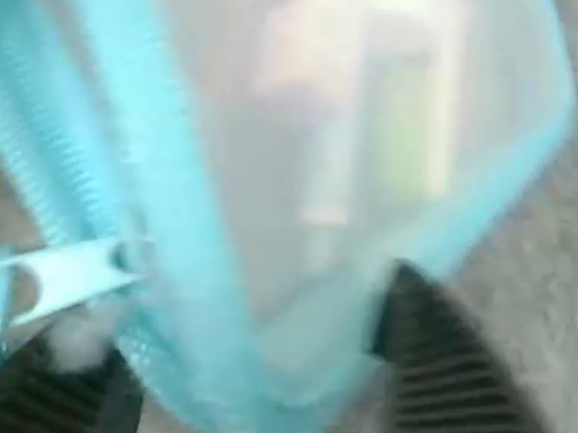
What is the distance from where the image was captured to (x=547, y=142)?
25.1cm

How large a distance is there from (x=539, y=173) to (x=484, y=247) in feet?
0.121

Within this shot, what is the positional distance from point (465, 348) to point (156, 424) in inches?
4.57

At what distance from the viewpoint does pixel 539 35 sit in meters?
0.259

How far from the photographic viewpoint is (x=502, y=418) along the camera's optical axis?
94 millimetres

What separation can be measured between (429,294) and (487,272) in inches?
4.91

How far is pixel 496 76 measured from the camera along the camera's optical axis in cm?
24.6

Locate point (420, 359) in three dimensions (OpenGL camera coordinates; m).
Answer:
(0.020, -0.022, -0.109)

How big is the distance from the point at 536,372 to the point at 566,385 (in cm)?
1.4

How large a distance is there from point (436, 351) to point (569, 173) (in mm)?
179

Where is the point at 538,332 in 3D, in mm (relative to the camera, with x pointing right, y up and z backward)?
(90, -41, -255)

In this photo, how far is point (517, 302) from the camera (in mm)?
252

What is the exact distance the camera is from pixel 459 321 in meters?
0.120

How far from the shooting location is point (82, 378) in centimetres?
10.0

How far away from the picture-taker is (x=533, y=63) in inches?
10.08

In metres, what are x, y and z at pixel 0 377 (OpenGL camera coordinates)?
(-0.040, -0.023, -0.094)

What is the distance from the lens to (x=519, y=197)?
0.247m
